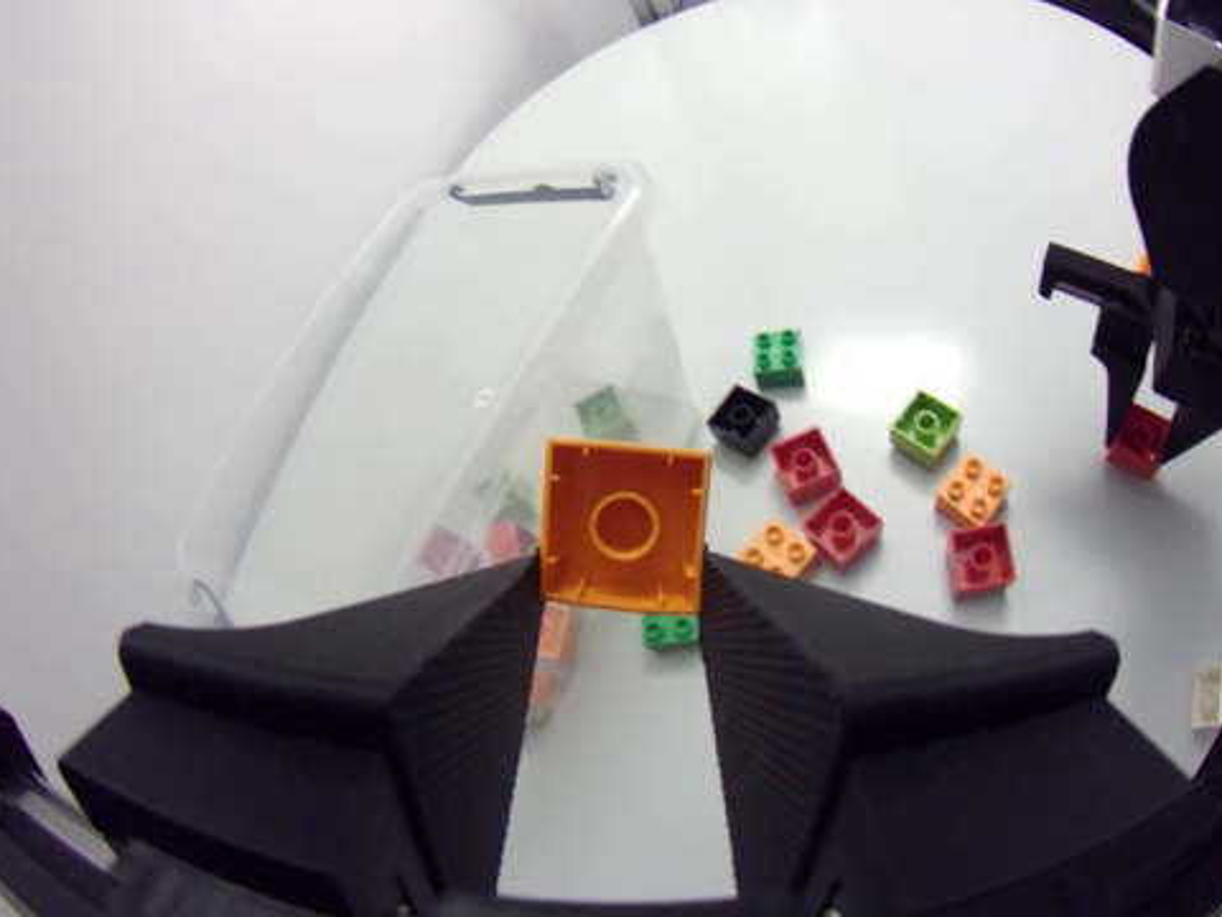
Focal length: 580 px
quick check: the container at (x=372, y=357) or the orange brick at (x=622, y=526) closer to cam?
orange brick

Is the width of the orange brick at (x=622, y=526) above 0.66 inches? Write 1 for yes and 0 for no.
1

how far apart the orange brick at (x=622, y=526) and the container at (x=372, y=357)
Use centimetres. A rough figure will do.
28

